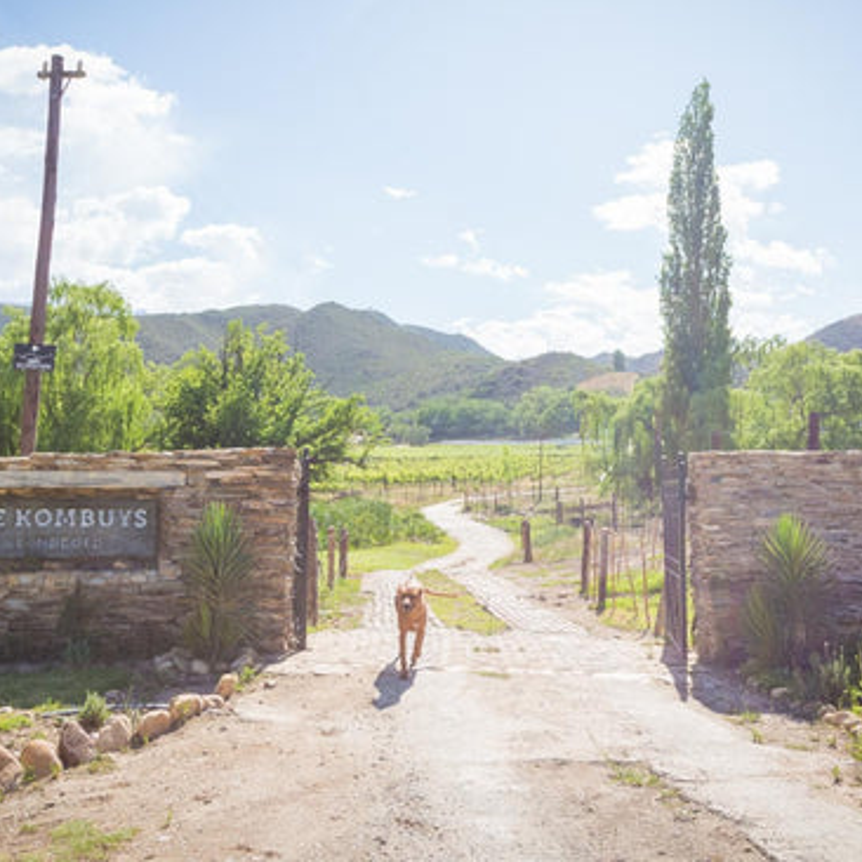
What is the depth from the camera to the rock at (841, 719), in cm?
684.2
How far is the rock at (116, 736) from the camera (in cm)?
590.4
